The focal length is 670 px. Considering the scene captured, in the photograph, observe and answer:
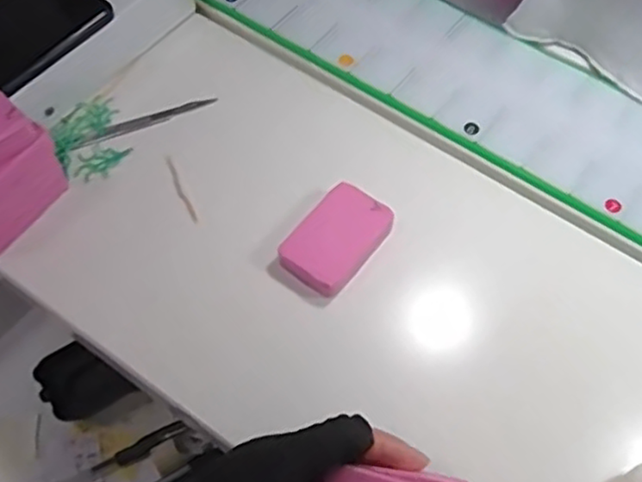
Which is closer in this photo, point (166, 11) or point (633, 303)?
point (166, 11)

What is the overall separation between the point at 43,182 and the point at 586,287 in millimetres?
564

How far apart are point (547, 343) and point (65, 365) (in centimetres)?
50.7

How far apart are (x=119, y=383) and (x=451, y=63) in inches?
14.01

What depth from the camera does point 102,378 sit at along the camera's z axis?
20.55 inches

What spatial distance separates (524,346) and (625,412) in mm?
129

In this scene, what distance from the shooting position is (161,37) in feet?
1.791

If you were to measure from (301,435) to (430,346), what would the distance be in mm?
493

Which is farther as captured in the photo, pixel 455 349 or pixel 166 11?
pixel 455 349

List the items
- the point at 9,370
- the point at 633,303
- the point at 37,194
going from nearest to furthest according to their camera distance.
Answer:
the point at 37,194 < the point at 9,370 < the point at 633,303

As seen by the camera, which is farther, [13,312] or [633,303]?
[633,303]

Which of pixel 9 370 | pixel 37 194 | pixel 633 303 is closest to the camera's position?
pixel 37 194

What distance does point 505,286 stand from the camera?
0.759 m

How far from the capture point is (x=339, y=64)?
1.694 ft

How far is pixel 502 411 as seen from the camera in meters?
0.756

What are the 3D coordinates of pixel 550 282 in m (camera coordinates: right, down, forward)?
(0.264, 0.047, 0.742)

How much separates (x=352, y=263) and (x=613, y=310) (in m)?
0.431

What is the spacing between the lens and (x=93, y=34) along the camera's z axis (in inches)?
19.08

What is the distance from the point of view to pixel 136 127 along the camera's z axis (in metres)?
0.503

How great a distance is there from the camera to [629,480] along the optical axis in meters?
0.347

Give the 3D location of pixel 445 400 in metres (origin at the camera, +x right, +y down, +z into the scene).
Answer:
(0.151, 0.190, 0.783)

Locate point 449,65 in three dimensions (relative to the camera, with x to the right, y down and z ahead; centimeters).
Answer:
(10.2, -13.8, 51.6)

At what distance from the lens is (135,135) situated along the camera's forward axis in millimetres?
502
